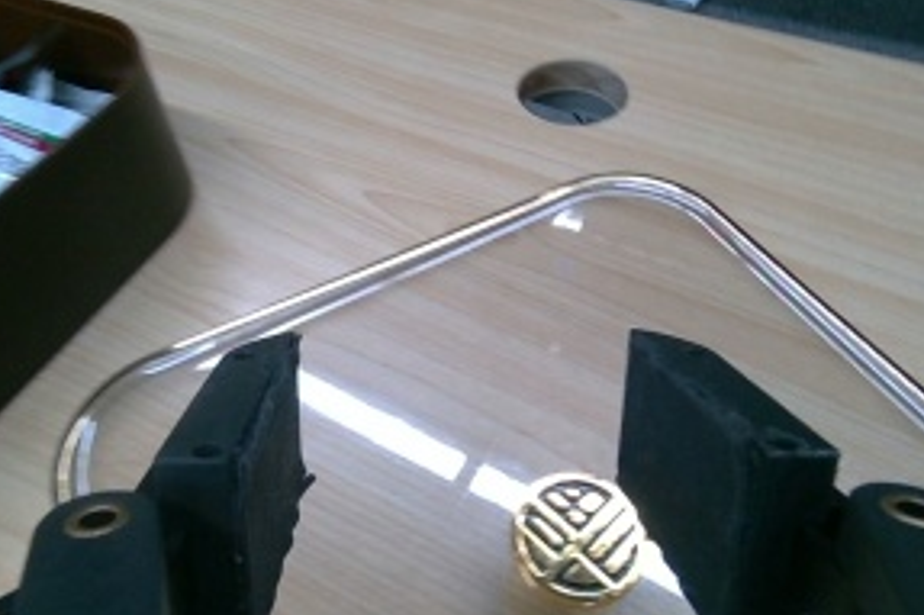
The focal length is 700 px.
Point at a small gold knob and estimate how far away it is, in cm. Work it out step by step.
Location: (574, 536)
Edge pixels: (579, 474), (579, 600)
Size in pixels = 600 - 474 = 126 px
True size ≈ 3.4 cm
Distance from the camera = focal length * true size / size in pixels = 700 * 3.4 / 126 = 18.9 cm
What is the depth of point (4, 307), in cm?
22.3
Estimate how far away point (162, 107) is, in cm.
26.4
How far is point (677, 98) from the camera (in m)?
0.311
